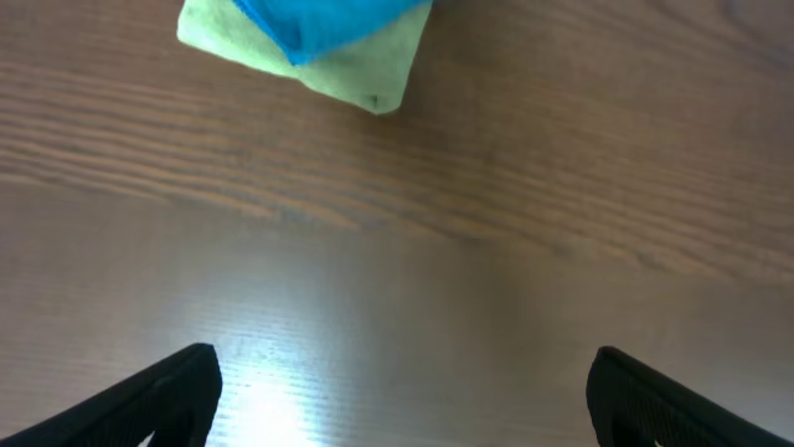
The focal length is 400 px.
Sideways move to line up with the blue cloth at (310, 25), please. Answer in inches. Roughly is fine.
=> Left by 2 inches.
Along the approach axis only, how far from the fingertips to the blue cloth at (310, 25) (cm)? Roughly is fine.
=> 19 centimeters.
